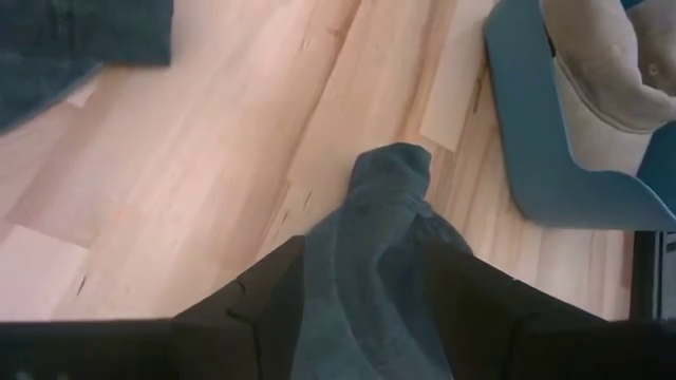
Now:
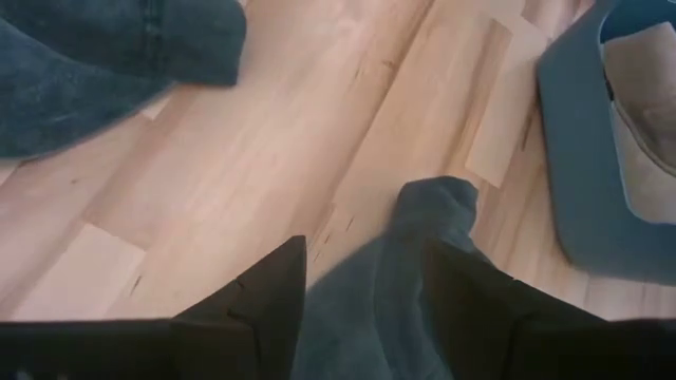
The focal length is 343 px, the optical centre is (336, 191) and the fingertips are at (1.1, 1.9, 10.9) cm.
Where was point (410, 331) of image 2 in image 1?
[372, 301]
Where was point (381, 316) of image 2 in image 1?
[343, 288]
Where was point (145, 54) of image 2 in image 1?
[57, 33]
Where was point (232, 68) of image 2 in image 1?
[164, 45]
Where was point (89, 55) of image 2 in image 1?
out of view
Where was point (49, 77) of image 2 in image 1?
out of view
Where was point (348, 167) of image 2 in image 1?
[300, 142]
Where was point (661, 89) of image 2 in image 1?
[596, 40]
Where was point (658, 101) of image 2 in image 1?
[595, 53]
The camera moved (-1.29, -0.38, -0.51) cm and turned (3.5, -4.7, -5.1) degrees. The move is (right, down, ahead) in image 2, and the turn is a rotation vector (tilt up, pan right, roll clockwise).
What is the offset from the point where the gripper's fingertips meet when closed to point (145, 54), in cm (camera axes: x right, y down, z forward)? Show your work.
Match in image 1: (57, 33)
Lens distortion: small
Corrected for the turn = (57, 33) rotated by (-3.5, 4.7, 5.1) degrees = (120, 45)
Disparity in x = 120 - 145 = -25 px
Pixels from centre = 120 - 336 = -216 px
Depth = (focal length · move right - pixels from centre · move ahead) / disparity = (343 · (-1.29) - (-216) · (-0.51)) / (-25) = (-442.47 - 110.16) / (-25) = -552.63 / (-25) = 22.1 cm
Right of the camera ≈ -12.5 cm
Down from the camera ≈ -9.0 cm
From the fingertips = (right, down, depth) - fingertips = (-12.5, -9.0, 22.1) - (1.1, 1.9, 10.9) = (-13.6, -10.9, 11.2) cm
Would closing now pinch that exact spot? no
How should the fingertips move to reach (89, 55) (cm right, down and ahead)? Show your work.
Match in image 1: out of view, so can't triangulate
Depth by eye ≈ 20.7 cm
Right of the camera ≈ -15.1 cm
Down from the camera ≈ -8.4 cm
From the fingertips = (right, down, depth) - fingertips = (-15.1, -8.4, 20.7) - (1.1, 1.9, 10.9) = (-16.2, -10.3, 9.8) cm
Would closing now pinch that exact spot? no
